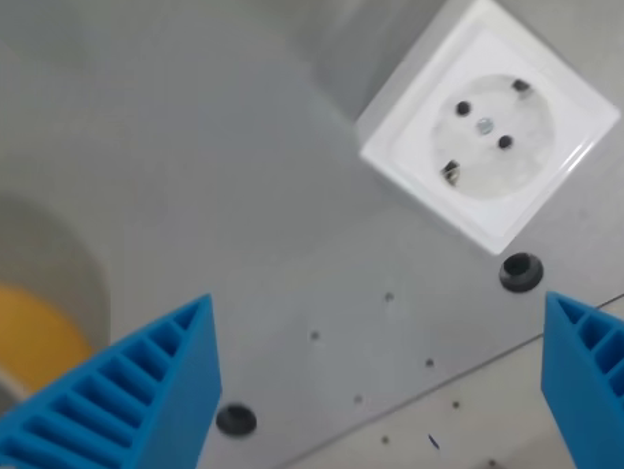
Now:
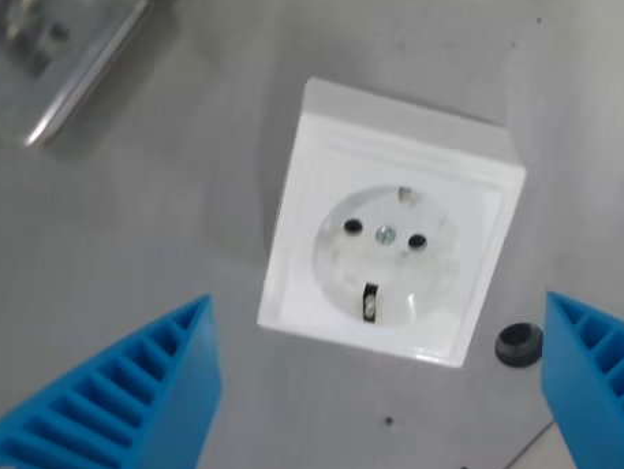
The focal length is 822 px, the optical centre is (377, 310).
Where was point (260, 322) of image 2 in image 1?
[363, 152]
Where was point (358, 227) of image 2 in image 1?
[466, 111]
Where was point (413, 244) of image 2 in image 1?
[501, 142]
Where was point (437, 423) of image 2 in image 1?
[428, 314]
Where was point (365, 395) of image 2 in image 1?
[381, 267]
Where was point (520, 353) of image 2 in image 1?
[517, 281]
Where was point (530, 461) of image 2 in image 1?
[485, 375]
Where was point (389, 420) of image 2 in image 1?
[390, 297]
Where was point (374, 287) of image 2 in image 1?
[457, 165]
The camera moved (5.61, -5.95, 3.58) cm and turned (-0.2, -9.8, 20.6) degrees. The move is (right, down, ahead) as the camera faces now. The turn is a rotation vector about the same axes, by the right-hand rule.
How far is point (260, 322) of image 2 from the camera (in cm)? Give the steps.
In image 1: (363, 152)
Lens distortion: small
Corrected for the turn = (363, 152) rotated by (0.2, 9.8, -20.6) degrees = (446, 138)
Disparity in x = 446 - 260 = 186 px
Pixels from centre = 446 - 377 = 69 px
Depth = (focal length * move right - pixels from centre * move ahead) / disparity = (822 * 5.61 - 69 * 3.58) / 186 = (4611.42 - 247.02) / 186 = 4364.4 / 186 = 23.5 cm
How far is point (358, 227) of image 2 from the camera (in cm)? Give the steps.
In image 1: (466, 111)
Lens distortion: small
Corrected for the turn = (466, 111) rotated by (0.2, 9.8, -20.6) degrees = (530, 58)
Disparity in x = 530 - 358 = 172 px
Pixels from centre = 530 - 377 = 153 px
Depth = (focal length * move right - pixels from centre * move ahead) / disparity = (822 * 5.61 - 153 * 3.58) / 172 = (4611.42 - 547.74) / 172 = 4063.68 / 172 = 23.6 cm
